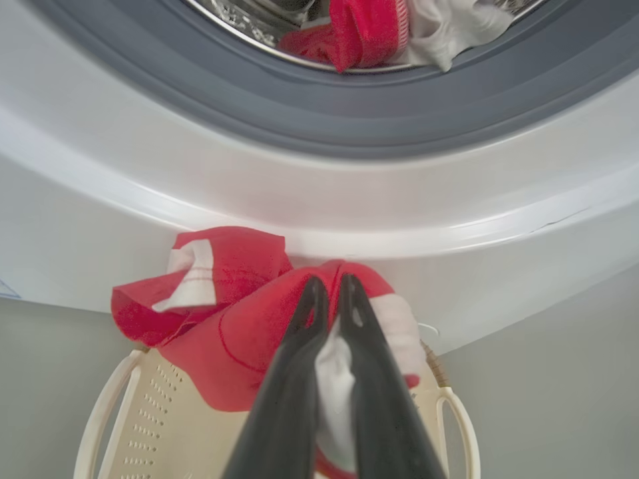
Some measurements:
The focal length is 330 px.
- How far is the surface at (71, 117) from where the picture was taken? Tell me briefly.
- The surface at (71, 117) lies at roughly 188mm from the camera.
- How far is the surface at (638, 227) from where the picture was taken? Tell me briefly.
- The surface at (638, 227) lies at roughly 210mm from the camera.
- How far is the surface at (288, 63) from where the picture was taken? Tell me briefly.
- The surface at (288, 63) lies at roughly 225mm from the camera.
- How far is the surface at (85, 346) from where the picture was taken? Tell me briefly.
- The surface at (85, 346) lies at roughly 388mm from the camera.
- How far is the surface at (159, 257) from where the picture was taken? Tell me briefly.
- The surface at (159, 257) lies at roughly 276mm from the camera.
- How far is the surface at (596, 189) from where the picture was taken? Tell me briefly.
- The surface at (596, 189) lies at roughly 197mm from the camera.
